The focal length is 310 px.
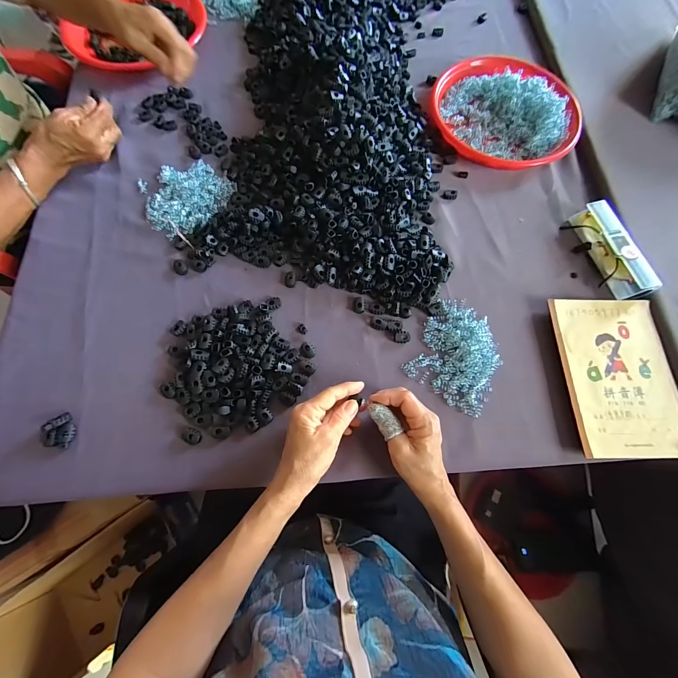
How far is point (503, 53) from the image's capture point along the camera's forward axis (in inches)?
24.94

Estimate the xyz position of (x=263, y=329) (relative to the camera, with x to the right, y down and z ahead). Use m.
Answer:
(-0.102, -0.013, 0.418)

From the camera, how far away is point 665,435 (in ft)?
1.273

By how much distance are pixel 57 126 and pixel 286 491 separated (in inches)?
23.23

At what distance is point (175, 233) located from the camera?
466mm

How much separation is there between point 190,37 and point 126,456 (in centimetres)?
77.1

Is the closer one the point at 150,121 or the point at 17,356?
the point at 17,356

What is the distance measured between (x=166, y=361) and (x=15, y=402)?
18.7 centimetres

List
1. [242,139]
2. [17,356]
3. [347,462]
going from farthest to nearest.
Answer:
[242,139] → [17,356] → [347,462]

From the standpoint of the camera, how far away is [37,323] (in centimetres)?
42.2

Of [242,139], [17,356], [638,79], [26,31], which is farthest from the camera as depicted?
[26,31]

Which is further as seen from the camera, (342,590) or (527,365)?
(527,365)

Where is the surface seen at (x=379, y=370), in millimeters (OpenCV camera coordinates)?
(54, 41, 413)

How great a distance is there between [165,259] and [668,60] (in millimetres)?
946

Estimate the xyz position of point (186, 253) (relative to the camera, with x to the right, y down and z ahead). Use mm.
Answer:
(-226, -127, 459)

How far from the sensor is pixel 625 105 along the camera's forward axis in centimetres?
58.9

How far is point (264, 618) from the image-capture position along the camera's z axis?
0.263 metres

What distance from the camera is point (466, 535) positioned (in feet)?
1.031

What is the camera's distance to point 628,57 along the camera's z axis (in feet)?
2.041

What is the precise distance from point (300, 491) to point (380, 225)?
362 mm

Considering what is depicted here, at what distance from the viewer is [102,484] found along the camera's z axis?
1.150ft

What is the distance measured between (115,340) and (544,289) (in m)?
0.616

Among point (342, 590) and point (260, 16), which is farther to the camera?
point (260, 16)
